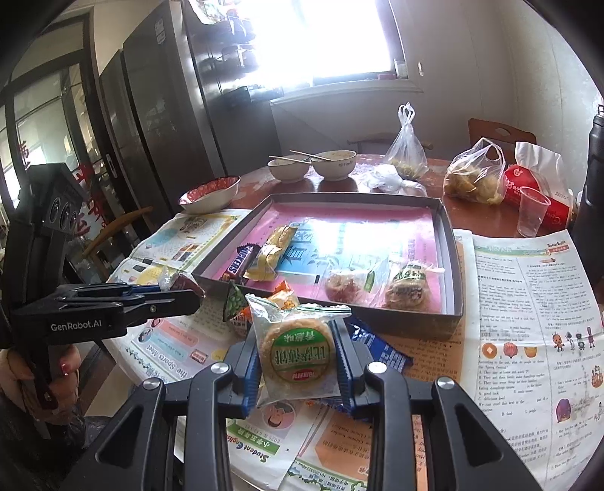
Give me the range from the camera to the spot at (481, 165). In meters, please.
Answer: That's 0.325m.
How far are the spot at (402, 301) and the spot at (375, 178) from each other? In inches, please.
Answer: About 12.1in.
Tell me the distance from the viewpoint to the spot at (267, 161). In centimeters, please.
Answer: Its depth is about 127.7cm.
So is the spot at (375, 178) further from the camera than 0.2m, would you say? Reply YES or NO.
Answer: YES.
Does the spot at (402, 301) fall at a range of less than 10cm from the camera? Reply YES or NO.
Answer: NO.
